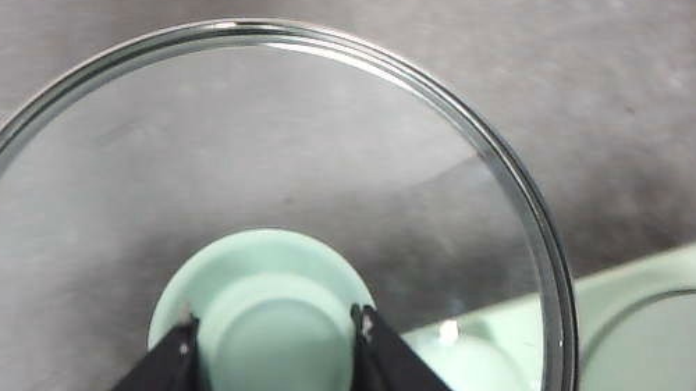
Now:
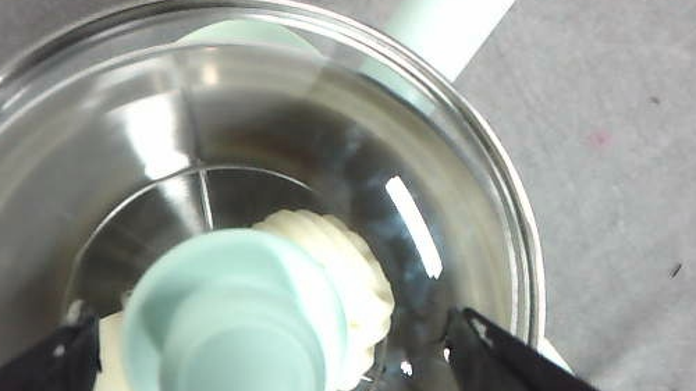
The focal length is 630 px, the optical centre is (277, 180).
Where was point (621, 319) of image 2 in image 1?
out of view
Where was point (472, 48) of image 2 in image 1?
out of view
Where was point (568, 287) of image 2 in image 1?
out of view
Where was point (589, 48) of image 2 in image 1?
out of view
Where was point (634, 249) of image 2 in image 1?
out of view
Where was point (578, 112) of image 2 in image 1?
out of view
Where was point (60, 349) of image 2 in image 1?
on the gripper
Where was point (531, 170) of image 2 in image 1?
out of view
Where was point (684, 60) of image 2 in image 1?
out of view
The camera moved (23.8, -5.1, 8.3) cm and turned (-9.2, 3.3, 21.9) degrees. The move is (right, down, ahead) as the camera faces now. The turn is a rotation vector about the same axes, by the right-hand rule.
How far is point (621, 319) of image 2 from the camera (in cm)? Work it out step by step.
In image 1: out of view, so can't triangulate
Depth ~ 32.0 cm
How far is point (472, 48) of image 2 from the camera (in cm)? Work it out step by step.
In image 1: out of view, so can't triangulate
Depth ~ 19.9 cm
